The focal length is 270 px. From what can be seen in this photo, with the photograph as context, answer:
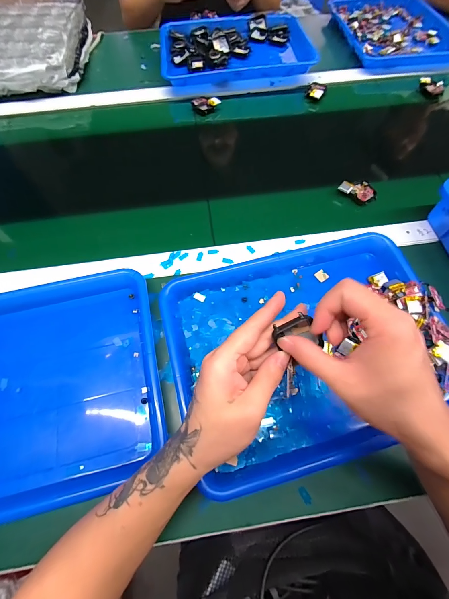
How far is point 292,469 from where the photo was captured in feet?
0.948

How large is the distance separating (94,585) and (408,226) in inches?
21.64

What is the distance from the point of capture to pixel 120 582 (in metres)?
0.224

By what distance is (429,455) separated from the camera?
0.599ft

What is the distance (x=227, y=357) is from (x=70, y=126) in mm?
714

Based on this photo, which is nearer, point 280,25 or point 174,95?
point 174,95

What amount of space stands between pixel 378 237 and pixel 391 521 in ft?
1.574

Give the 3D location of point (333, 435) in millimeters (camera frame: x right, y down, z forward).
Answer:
(120, 151, 299)

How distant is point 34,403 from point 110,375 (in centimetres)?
9.0

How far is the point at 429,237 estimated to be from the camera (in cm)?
40.6

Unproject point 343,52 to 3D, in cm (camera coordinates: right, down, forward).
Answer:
(30.1, -62.1, 68.0)

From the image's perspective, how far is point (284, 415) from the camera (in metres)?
0.309

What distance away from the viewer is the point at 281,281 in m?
0.379

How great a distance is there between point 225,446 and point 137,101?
0.668 m

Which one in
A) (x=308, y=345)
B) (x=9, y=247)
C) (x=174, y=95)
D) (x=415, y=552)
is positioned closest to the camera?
(x=308, y=345)

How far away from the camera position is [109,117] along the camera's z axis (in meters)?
0.632

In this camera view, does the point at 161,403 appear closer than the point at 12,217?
Yes

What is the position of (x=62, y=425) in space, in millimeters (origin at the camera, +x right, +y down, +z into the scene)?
(-184, 143, 306)

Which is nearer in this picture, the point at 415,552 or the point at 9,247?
the point at 415,552

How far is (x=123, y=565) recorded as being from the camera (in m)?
0.216

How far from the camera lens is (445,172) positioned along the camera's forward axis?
102.9 centimetres

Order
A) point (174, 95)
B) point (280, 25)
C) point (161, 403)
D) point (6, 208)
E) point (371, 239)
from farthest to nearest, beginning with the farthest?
1. point (6, 208)
2. point (280, 25)
3. point (174, 95)
4. point (371, 239)
5. point (161, 403)

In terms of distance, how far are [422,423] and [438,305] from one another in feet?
0.685
